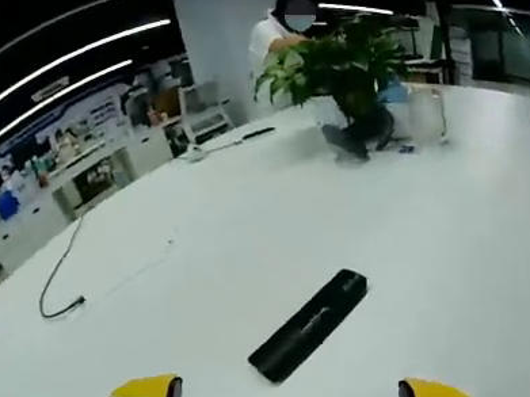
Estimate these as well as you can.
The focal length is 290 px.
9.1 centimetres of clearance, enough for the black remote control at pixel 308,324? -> Yes.
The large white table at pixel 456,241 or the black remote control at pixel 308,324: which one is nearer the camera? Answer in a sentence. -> That would be the black remote control.
